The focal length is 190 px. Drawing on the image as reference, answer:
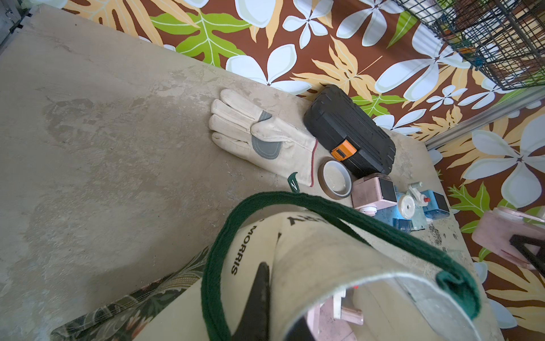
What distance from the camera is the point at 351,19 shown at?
0.379 m

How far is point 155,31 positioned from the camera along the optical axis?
1.253 ft

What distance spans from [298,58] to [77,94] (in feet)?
1.367

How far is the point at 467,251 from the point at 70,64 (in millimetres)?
1053

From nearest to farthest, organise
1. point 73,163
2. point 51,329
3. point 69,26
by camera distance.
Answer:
point 51,329, point 73,163, point 69,26

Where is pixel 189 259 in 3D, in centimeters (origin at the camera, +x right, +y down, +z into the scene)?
(-11.7, 12.2, 27.3)

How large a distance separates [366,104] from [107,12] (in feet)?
2.131

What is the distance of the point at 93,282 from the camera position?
8.78 inches

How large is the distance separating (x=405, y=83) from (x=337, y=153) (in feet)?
0.927

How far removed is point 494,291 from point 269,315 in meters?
0.917

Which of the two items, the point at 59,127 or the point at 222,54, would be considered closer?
the point at 59,127

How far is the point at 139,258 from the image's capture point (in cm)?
24.9

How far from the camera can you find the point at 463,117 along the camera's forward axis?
0.662 m

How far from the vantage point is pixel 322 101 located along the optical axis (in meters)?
0.447

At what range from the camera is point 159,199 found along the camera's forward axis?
0.285 meters

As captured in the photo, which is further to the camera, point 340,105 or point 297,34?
point 340,105

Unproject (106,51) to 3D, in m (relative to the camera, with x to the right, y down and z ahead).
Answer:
(-0.293, -0.195, 0.338)

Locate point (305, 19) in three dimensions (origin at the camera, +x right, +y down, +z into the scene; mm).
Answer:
(66, -276, 377)

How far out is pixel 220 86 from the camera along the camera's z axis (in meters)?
0.417

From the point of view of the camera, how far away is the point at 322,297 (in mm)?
62

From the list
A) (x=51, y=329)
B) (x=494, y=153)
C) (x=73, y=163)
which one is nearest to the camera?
(x=51, y=329)

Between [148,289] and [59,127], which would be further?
[59,127]

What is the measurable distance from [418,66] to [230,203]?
1.815 feet
